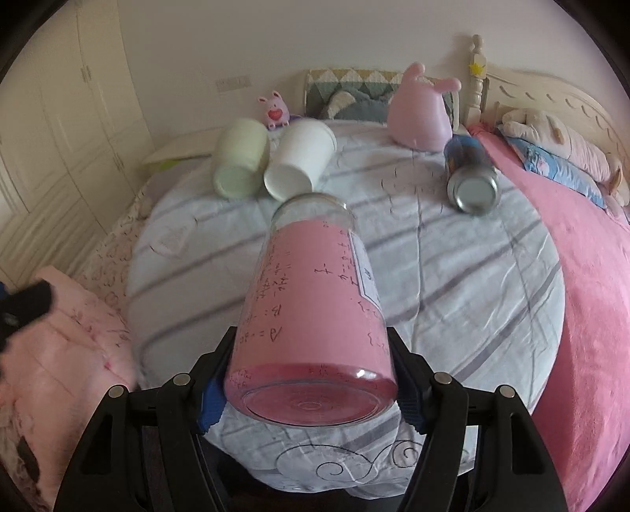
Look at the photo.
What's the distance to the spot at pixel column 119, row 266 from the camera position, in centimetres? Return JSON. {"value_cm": 86.4}
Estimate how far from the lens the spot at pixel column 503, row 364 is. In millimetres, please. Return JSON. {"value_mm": 120}
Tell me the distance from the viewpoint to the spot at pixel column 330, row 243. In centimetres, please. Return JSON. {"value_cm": 11.5}
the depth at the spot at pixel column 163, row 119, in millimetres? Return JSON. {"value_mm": 1339}
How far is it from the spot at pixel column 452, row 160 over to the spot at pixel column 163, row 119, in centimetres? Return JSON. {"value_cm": 198.3}
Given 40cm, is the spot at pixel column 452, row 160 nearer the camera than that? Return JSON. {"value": true}
